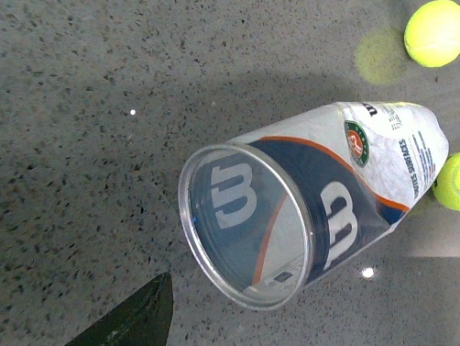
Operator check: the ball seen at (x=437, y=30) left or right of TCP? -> Right, that's it.
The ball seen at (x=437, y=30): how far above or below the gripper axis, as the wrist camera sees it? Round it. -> 2 inches up in the tool frame.
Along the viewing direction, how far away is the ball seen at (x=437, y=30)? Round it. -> The camera is 15 inches from the ball seen at (x=437, y=30).
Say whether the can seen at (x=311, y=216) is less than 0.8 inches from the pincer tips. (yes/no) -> No
